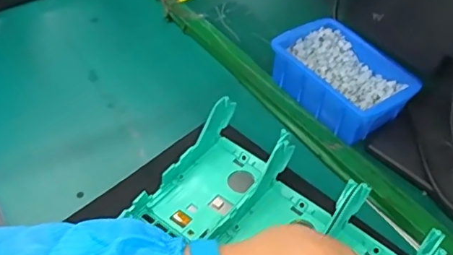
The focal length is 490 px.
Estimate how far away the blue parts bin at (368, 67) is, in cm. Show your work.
Edge pixels: (287, 31), (391, 119)
Physical size ~ 15.5 cm
Size in the image = sqrt((391 - 287)**2 + (119 - 31)**2) = 136 px
Distance = focal length * physical size / size in the image = 490 * 15.5 / 136 = 55.8 cm
